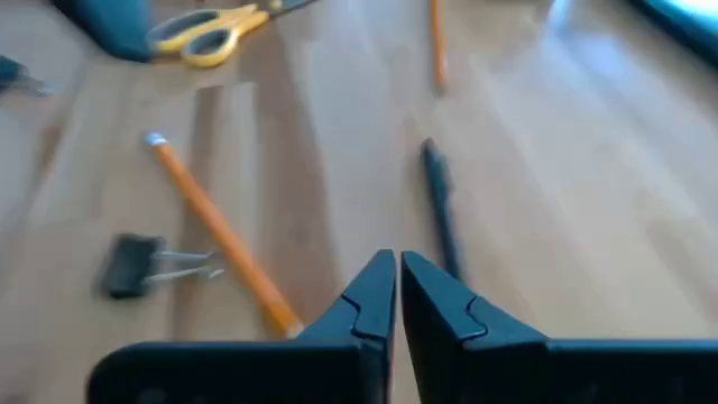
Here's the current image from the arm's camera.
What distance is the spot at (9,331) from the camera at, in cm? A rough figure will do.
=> 17 cm or so.
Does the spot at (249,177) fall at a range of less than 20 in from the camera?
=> Yes.
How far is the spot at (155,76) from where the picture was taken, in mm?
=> About 288 mm.
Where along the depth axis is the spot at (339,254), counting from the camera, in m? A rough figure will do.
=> It's roughly 0.20 m from the lens.
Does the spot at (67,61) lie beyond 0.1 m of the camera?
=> Yes.
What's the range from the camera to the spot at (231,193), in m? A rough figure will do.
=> It's roughly 0.22 m from the lens.
